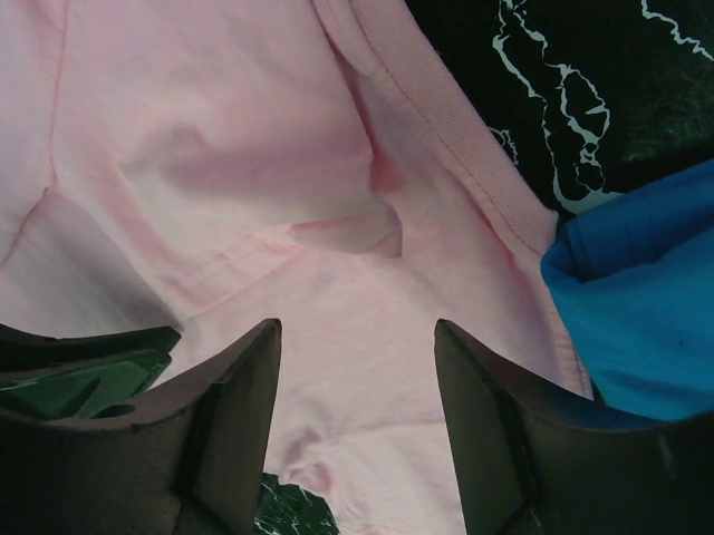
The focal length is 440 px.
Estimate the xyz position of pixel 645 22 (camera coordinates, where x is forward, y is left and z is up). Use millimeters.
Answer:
(119, -78, 69)

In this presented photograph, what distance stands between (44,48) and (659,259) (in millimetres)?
260

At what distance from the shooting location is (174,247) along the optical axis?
0.24 metres

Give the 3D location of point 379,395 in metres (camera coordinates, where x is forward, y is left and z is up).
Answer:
(0.251, -0.011, -0.071)

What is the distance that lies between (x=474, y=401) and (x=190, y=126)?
16.3 cm

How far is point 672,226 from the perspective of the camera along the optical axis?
127 mm

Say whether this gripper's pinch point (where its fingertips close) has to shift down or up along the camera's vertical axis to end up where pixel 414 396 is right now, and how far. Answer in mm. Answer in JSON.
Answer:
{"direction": "down", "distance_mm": 49}

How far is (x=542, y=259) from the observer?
14.6cm

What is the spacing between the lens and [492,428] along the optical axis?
3.32 inches

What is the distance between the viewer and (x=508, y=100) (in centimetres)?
14.2

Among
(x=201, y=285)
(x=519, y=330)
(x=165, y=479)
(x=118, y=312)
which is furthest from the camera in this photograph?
(x=118, y=312)

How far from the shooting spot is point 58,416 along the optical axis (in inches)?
9.42

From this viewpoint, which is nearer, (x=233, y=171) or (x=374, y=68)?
(x=374, y=68)

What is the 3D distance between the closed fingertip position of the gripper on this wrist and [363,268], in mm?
52

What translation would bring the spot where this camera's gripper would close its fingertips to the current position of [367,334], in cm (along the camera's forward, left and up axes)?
(7.6, -0.5, -1.3)

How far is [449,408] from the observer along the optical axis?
0.12 m

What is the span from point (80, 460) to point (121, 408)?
0.107 feet

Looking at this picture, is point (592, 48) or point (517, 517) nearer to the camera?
point (517, 517)

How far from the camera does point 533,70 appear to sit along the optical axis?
13.5cm

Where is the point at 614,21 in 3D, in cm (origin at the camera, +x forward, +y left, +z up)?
(12.1, -7.1, 7.0)

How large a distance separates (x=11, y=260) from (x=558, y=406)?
38.5 cm

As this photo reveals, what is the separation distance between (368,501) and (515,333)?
0.22 m

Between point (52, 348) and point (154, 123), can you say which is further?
point (52, 348)

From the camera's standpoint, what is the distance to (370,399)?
25.6 cm

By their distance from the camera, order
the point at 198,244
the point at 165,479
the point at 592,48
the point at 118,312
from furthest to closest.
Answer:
the point at 118,312 > the point at 198,244 > the point at 592,48 > the point at 165,479

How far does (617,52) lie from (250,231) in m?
0.16

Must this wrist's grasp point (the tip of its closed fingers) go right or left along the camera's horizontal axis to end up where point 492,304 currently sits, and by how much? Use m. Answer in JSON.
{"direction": "right", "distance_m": 0.055}
